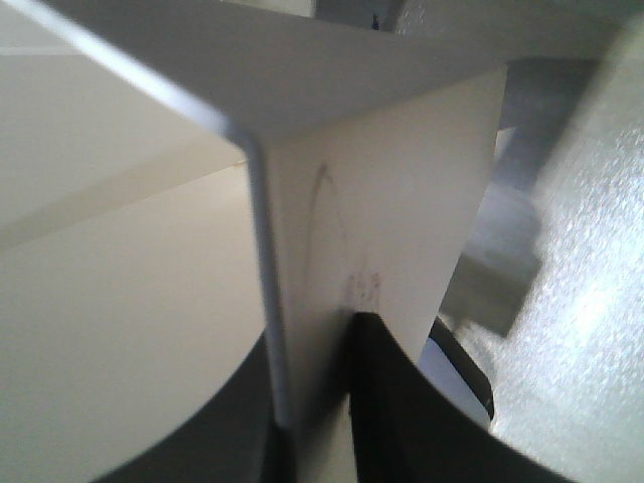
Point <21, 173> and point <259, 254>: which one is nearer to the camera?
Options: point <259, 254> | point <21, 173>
point <259, 254>
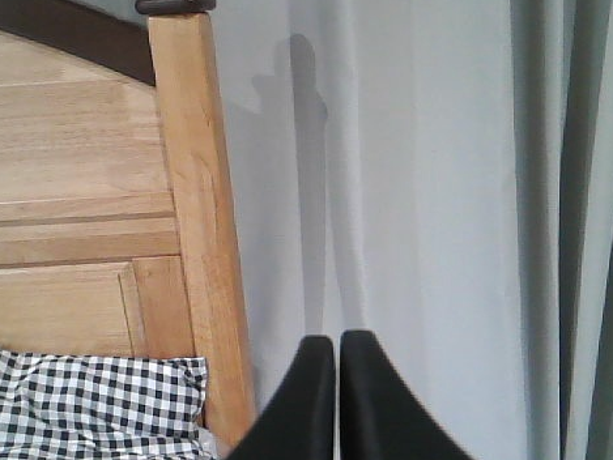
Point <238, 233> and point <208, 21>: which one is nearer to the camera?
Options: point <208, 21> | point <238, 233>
point <208, 21>
